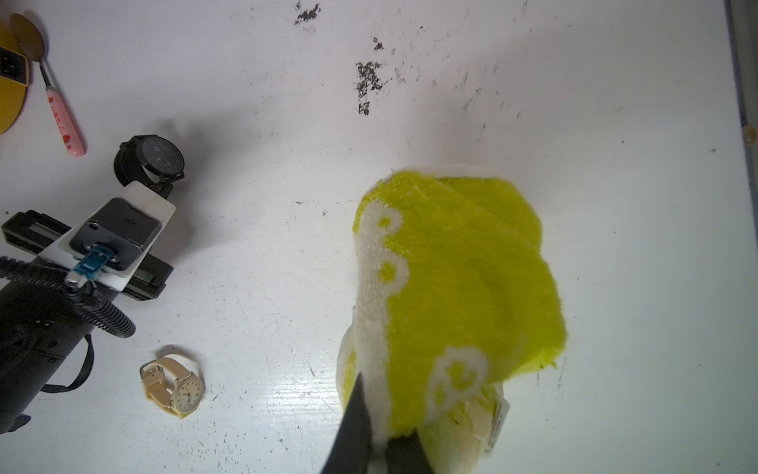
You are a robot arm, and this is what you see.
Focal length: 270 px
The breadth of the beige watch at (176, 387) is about 51 millimeters.
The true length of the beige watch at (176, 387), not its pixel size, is 78 millimeters.
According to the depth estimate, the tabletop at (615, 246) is 221 millimeters from the camera.
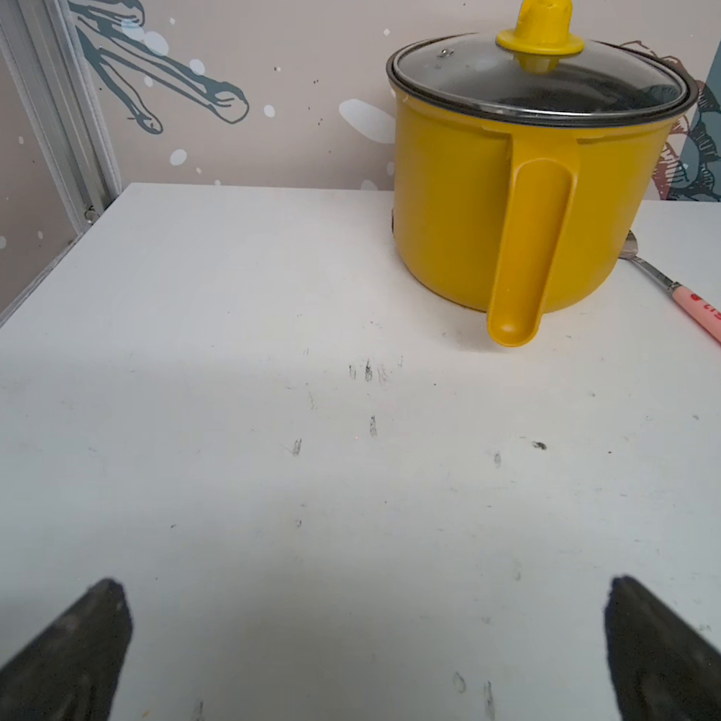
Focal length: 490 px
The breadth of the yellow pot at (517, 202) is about 160 millimeters.
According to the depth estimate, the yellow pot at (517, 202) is 220 millimeters from the camera.
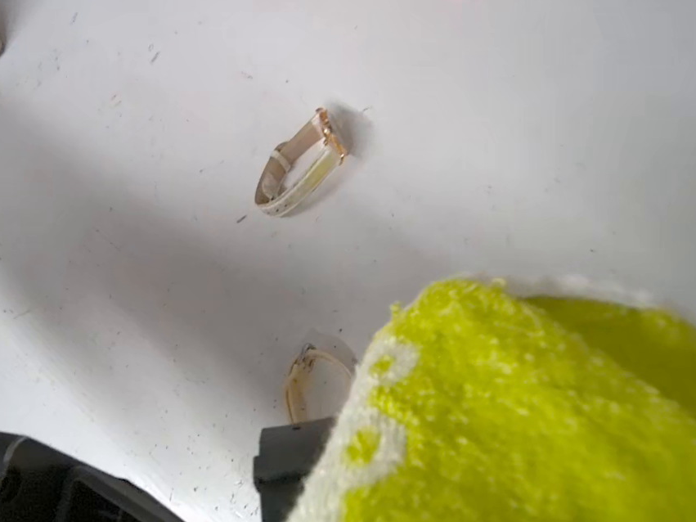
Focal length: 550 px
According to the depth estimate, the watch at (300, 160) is 383 millimeters from the camera.
